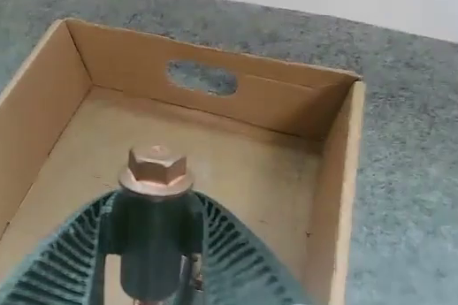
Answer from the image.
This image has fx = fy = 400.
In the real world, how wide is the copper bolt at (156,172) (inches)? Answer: Close to 0.8 inches.
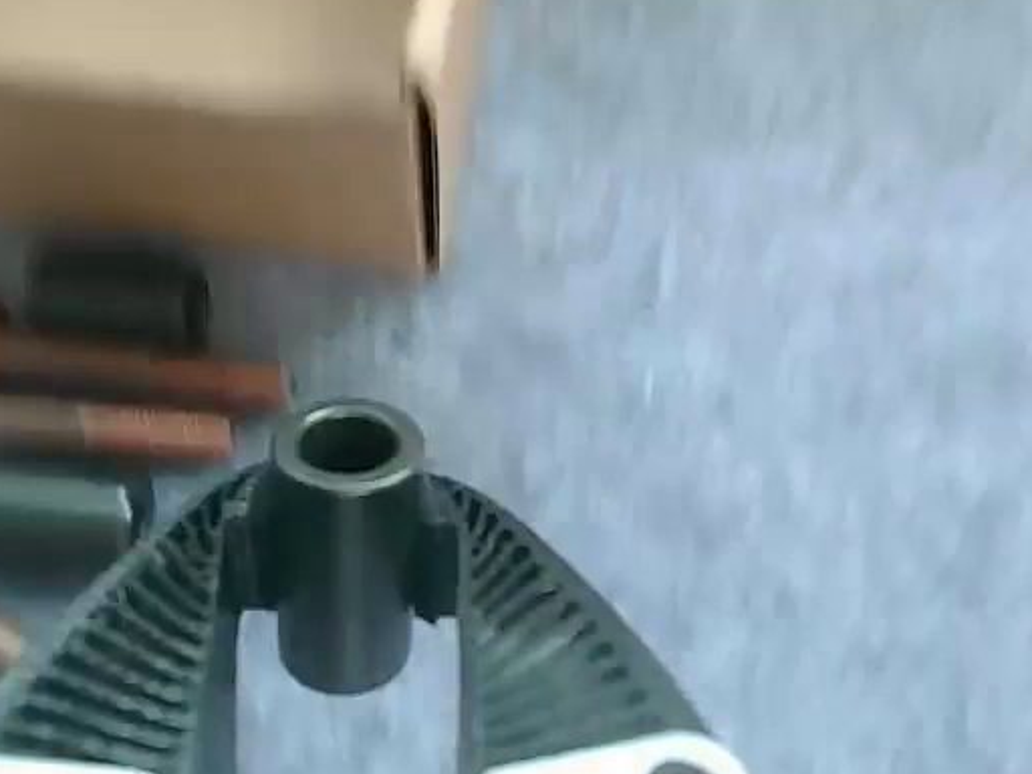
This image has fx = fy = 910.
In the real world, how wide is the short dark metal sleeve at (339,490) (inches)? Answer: Close to 0.7 inches.
